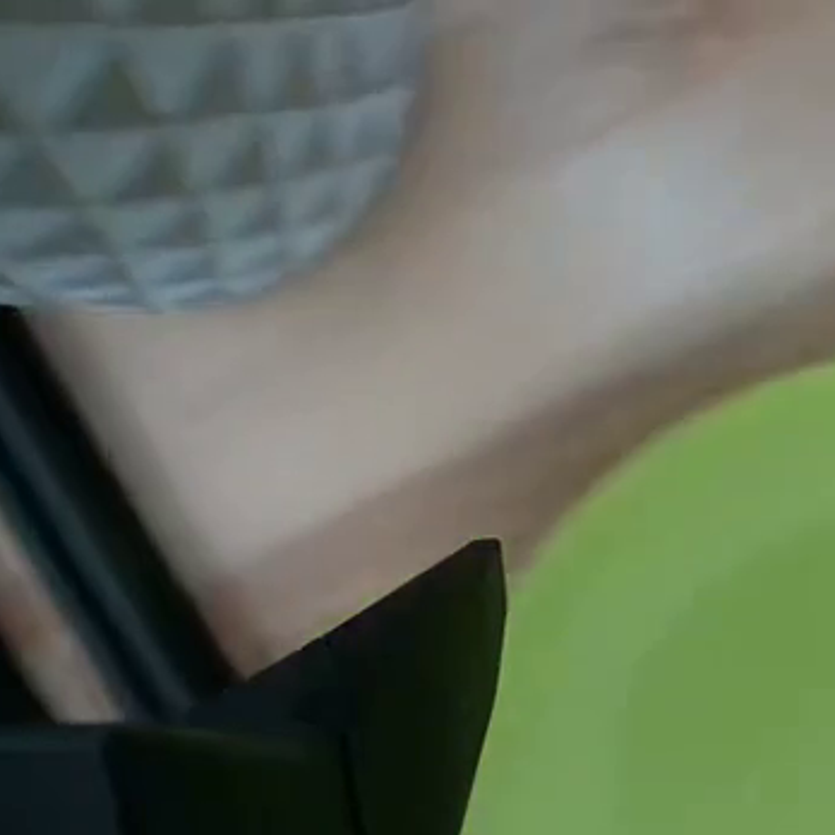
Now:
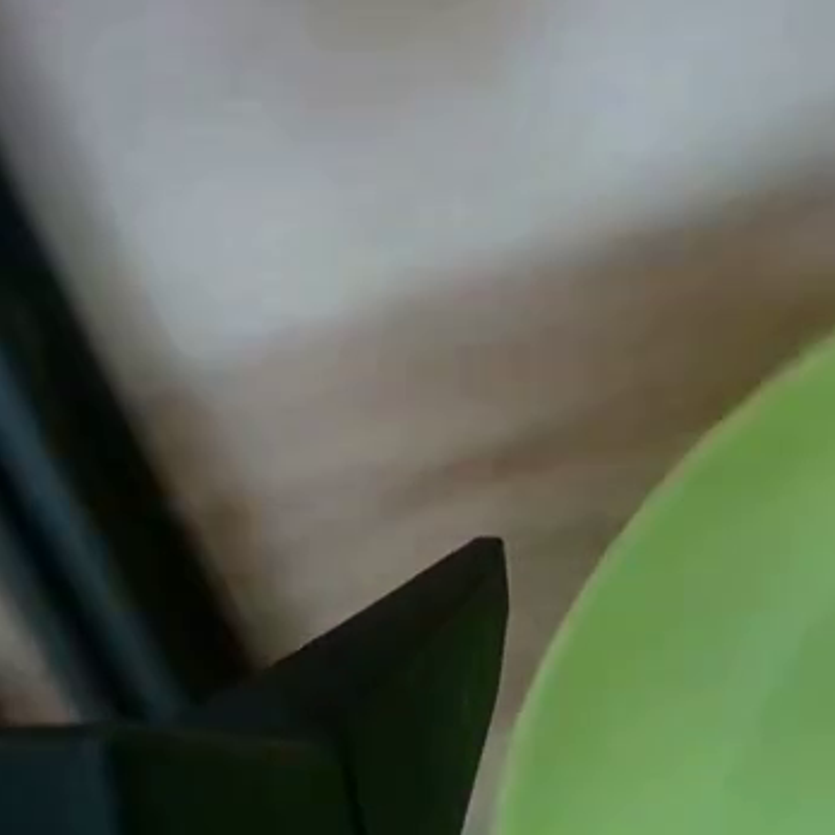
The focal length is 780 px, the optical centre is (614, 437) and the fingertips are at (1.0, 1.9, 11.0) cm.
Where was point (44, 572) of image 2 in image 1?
[148, 713]
